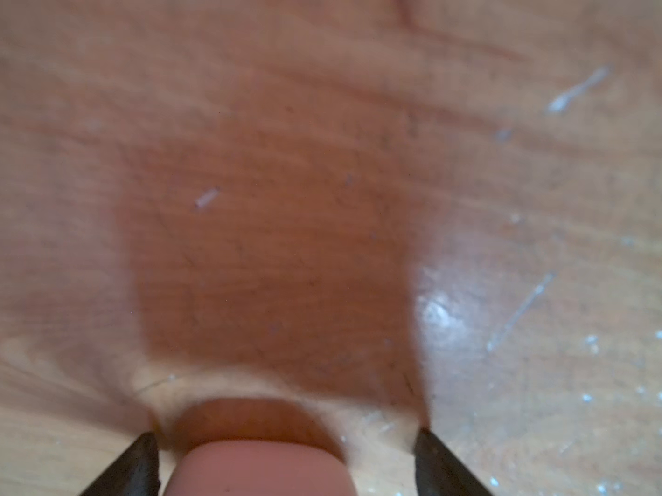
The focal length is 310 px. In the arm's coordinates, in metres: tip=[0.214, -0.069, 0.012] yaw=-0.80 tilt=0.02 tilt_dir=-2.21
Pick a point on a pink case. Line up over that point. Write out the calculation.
Pink case: at (258, 484)
Spot straight below the gripper: (284, 448)
Gap right in the picture ≈ -0.007 m
Gap up in the picture ≈ 0.007 m (measured parallel to the ground, though from here the point appears below the landing spot)
Picture right, in the arm's axes = (cos(yaw), sin(yaw)) = (cos(-0.80), sin(-0.80)) = (0.697, -0.717)
Picture up, in the arm's axes = (-sin(yaw), cos(yaw)) = (0.717, 0.697)
Move = gap right * picture right + gap up * picture up = -0.007 * (0.697, -0.717) + 0.007 * (0.717, 0.697) = (0.000, 0.010) m
Target = tip + move = (0.214, -0.069) + (0.000, 0.010) = (0.214, -0.059) m
Distance to move = sqrt(0.000^2 + 0.010^2) = 0.010 m
Lined up before the move (within 0.02 m)? 0.010 < 0.02, so yes
